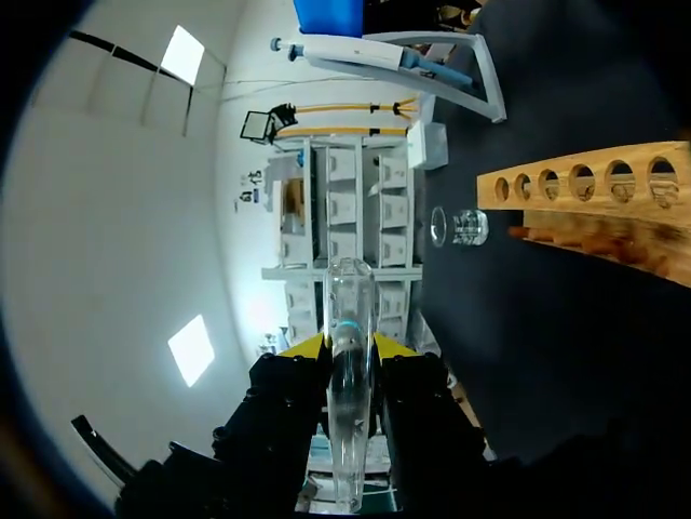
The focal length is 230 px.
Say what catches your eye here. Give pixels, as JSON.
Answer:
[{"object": "test tube", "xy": [352, 378]}]

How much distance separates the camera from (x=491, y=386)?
0.852 feet

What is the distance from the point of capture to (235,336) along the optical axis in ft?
8.910

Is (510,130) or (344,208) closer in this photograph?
(510,130)

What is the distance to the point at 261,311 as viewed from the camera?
102.52 inches

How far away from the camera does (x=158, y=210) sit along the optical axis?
56.41 inches

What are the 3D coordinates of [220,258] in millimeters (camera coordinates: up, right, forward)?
(-76, -1579, 2474)

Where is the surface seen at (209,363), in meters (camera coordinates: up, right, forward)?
(-1.260, -1.588, 2.006)

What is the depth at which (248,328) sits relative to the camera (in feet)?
8.766

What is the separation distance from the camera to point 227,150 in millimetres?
2183

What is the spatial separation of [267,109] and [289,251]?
64.58 inches

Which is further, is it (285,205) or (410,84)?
(285,205)

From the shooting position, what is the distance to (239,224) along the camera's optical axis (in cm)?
237.3

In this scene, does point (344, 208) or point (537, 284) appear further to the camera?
point (344, 208)

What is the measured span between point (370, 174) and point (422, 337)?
5.364 ft

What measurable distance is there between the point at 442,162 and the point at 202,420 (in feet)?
10.112

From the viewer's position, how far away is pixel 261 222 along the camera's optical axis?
235.5cm

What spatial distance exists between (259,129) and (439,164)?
1.530 meters
